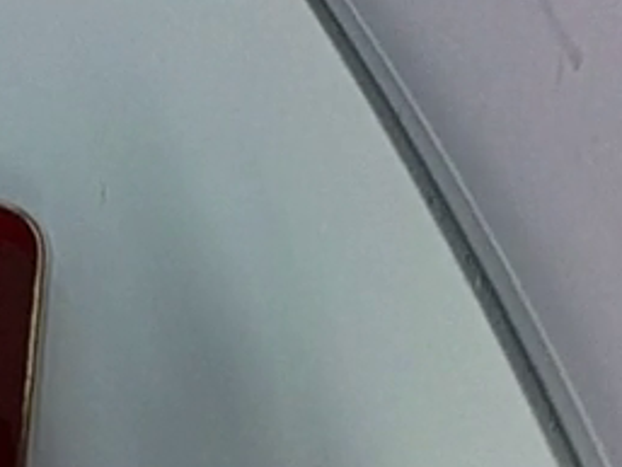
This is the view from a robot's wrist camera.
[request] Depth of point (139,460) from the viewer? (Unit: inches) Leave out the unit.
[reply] 12.2
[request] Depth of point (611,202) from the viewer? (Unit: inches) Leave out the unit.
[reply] 11.9
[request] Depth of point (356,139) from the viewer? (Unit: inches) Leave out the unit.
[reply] 15.7
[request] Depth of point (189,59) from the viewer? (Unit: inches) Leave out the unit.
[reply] 16.4
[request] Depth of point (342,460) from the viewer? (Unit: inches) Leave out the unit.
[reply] 12.5
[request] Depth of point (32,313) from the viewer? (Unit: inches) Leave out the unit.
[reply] 12.9
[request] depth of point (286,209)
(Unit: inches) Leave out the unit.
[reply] 14.8
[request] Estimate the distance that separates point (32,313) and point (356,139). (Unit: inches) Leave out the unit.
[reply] 6.8
